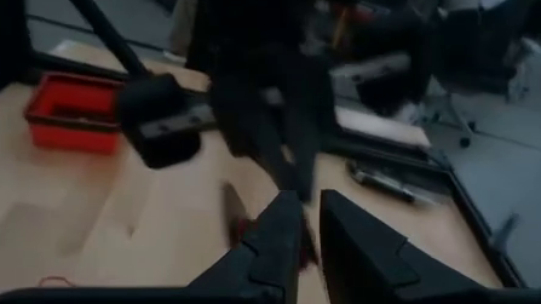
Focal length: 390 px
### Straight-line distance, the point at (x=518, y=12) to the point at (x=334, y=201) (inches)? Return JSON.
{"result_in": 123.1}

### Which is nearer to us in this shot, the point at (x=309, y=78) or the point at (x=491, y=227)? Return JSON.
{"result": "point at (x=309, y=78)"}

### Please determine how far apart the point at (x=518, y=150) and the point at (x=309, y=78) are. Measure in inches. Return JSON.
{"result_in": 134.9}

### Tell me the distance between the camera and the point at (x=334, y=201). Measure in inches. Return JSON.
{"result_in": 3.7}

